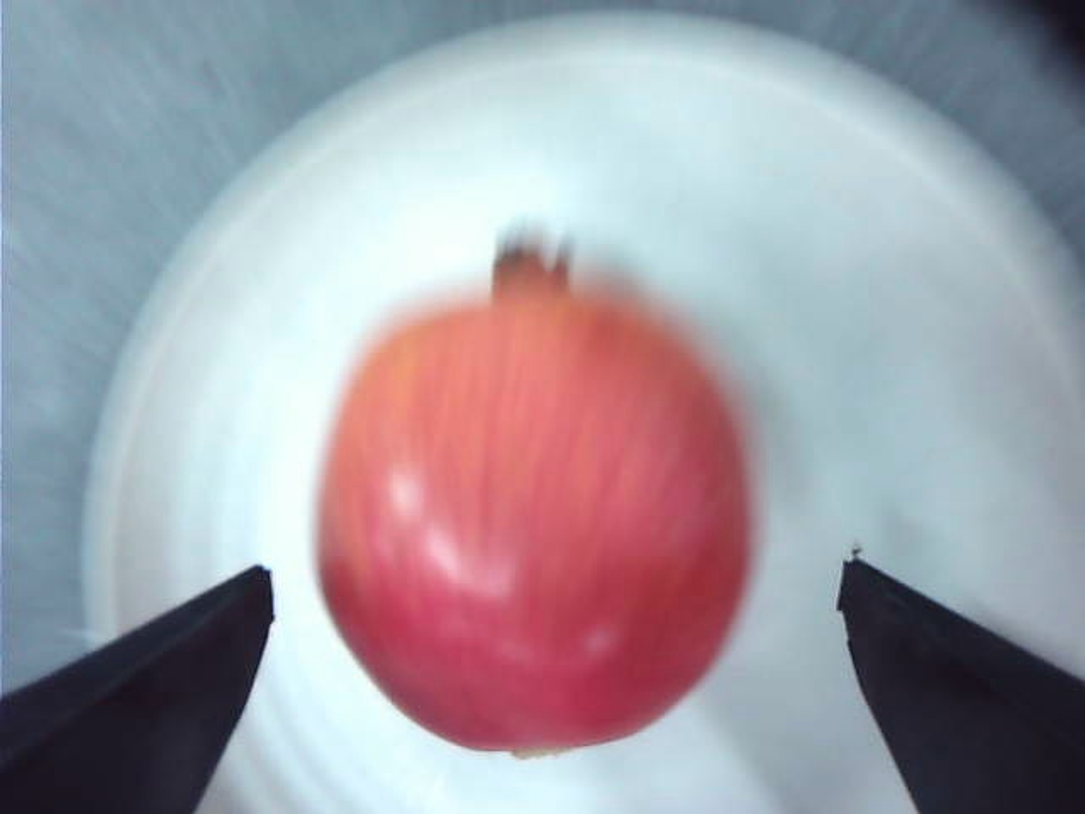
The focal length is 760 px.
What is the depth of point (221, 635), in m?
0.10
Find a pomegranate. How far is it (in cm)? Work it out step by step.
Location: (536, 492)
Edges: (385, 340), (683, 694)
Apparent span = √((683 − 385)² + (694 − 340)²) = 463 px
Physical span ≈ 7.6 cm
Depth = focal length × physical span ÷ apparent span = 760 × 7.6 ÷ 463 = 12.5 cm
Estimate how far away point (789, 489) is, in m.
0.17
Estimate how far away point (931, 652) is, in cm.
9.5
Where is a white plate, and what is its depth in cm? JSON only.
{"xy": [845, 253], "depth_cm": 17.3}
